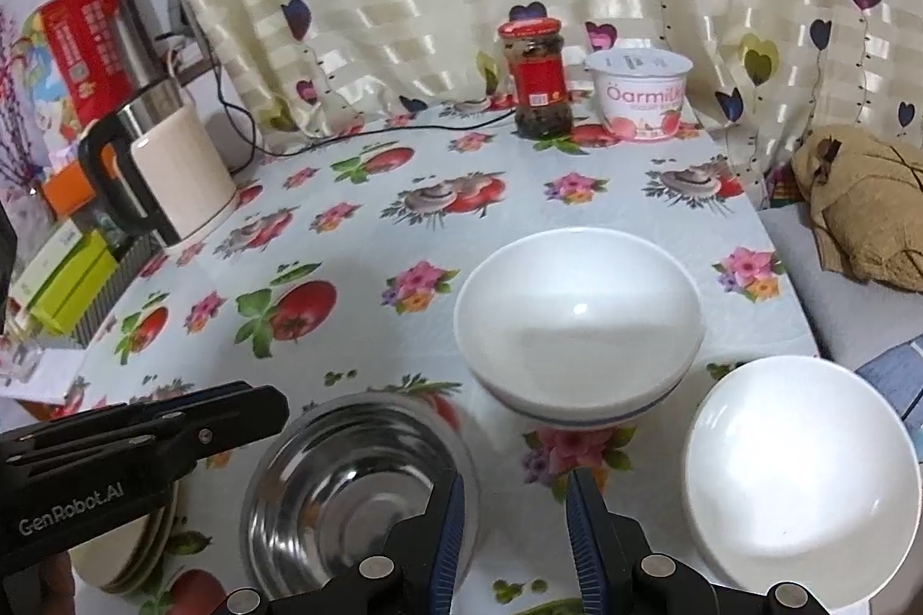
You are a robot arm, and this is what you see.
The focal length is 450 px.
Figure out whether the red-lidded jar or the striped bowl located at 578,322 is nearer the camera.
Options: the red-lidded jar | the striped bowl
the striped bowl

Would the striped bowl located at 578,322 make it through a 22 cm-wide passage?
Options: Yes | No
Yes

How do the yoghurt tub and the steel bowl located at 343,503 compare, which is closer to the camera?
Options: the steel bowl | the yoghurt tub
the steel bowl

